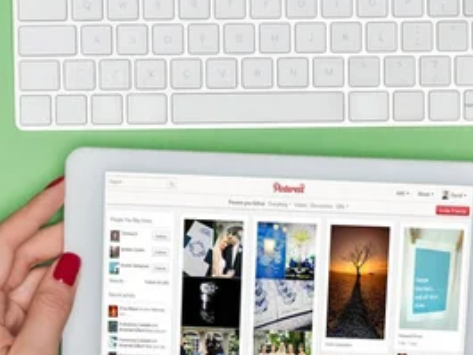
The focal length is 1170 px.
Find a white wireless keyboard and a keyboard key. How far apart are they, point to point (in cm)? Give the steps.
White wireless keyboard: pixel (272, 20), depth: about 63.0 cm
Keyboard key: pixel (259, 107), depth: about 63.1 cm
Gap in the image plane: about 4.7 cm
Depth gap = 63.1 - 63.0 = 0.1 cm
Distance = sqrt(gap in the image plane^2 + depth gap^2) = sqrt(4.7^2 + 0.1^2) = 4.7 cm
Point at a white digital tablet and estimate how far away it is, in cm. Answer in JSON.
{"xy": [288, 313], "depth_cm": 62.8}
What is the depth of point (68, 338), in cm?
63.7
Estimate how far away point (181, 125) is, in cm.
63.2
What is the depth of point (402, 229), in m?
0.62
